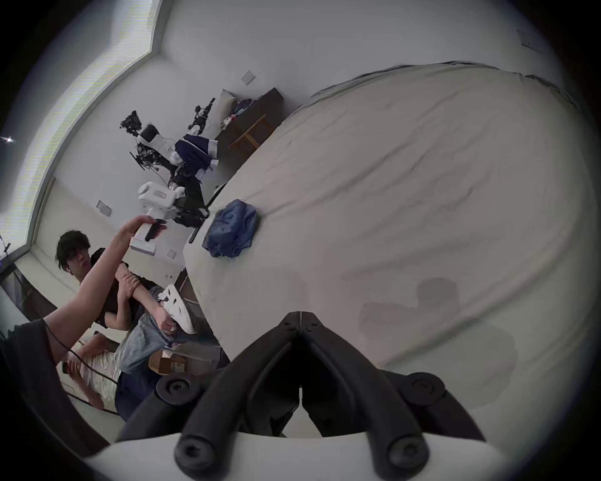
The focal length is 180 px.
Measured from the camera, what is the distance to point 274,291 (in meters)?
0.306

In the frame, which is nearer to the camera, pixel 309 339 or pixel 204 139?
pixel 309 339

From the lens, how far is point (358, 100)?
1.886 feet

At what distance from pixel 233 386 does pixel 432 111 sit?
1.984ft

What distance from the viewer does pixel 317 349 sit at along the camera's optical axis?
72mm

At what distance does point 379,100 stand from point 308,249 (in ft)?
2.060

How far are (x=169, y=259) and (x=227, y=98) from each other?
1931mm

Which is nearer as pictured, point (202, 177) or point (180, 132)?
point (202, 177)

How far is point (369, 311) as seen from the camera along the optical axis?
19.9cm

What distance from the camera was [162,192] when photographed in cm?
38.1

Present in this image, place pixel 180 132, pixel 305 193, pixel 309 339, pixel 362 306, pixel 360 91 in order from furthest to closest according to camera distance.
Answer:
1. pixel 180 132
2. pixel 360 91
3. pixel 305 193
4. pixel 362 306
5. pixel 309 339

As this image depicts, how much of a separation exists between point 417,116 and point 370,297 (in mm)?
475

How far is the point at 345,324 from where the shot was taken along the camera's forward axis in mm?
207

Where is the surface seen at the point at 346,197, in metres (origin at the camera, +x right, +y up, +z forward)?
(0.088, 0.083, 0.326)

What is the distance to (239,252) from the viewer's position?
0.438m

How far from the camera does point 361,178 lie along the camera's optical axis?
32.9cm

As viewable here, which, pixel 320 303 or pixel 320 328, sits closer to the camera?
pixel 320 328

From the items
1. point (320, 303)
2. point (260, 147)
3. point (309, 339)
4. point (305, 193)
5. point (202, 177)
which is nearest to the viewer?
point (309, 339)

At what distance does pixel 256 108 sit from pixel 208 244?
1.341 metres

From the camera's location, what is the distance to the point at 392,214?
250mm

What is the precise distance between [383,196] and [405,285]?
6.19 inches

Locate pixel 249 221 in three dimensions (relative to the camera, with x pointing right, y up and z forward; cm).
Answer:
(-12.7, 4.7, 42.8)

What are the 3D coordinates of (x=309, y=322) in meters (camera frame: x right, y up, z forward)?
(0.005, -0.046, 0.094)
